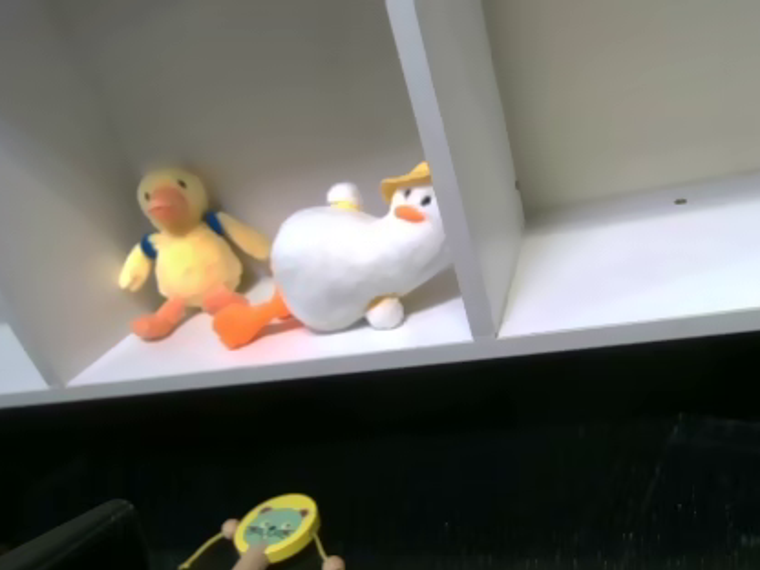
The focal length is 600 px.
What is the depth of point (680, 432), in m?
0.346
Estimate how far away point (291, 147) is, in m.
0.463
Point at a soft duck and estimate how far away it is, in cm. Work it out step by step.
Position in the image: (353, 258)
Endpoints: (312, 210), (341, 328)
Size in the image = √((341 − 312)² + (328 − 210)²) = 122 px
Actual size ≈ 7.3 cm
Depth = focal length × actual size / size in the image = 600 × 7.3 / 122 = 35.9 cm
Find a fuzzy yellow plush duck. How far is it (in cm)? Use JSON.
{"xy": [190, 256], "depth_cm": 45.4}
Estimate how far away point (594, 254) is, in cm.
37.9
